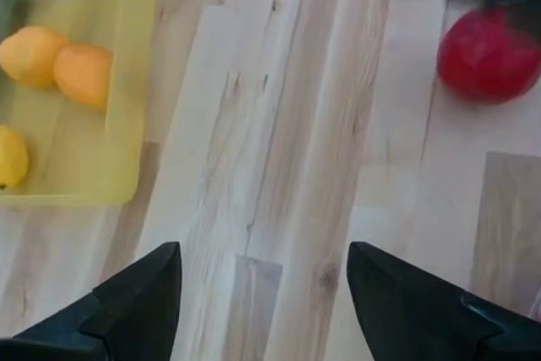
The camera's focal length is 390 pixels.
Operator: On a centred gripper, which side is a bumper pad against the tomato at (489, 56) least needed, right or left?
(A) left
(B) right
Robot: (A)
Operator: Which way would a fan aimed from the tomato at (489, 56) at the yellow lemon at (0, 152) push the air, left or right as seen by the camera?
(A) right
(B) left
Robot: (B)
Operator: Turn this picture through a half turn: is the yellow lemon then on the left or right of it?
(A) right
(B) left
Robot: (A)
Operator: Suppose one were moved onto the camera's line of sight to the other, both keeping their distances. Which of the tomato at (489, 56) or the yellow lemon would be blocked?
(A) the tomato
(B) the yellow lemon
Robot: (B)
Operator: Cutting a taut straight cable from the camera to each object, which object, the yellow lemon or the tomato at (489, 56), gets the shorter cable?
(A) the tomato
(B) the yellow lemon
Robot: (A)
